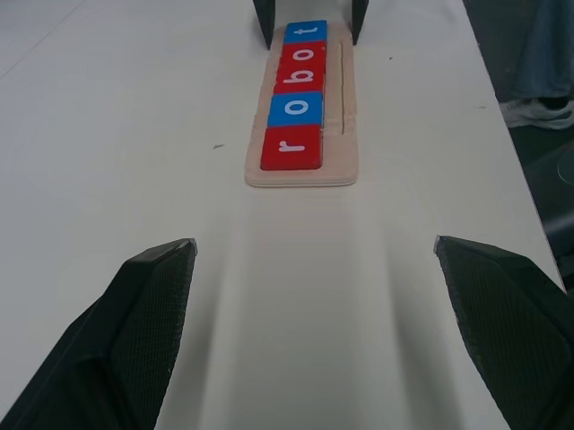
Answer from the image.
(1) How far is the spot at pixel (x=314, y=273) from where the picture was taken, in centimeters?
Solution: ~15.6 centimeters
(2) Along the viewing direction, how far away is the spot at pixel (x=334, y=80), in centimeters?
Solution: ~23.1 centimeters
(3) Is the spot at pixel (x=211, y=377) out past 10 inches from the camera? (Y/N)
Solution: N
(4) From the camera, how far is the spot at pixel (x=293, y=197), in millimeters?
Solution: ~183 millimeters
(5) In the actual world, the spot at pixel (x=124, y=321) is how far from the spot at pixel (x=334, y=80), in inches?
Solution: ~8.2 inches
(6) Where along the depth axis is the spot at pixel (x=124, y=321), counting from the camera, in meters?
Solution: ~0.063 meters
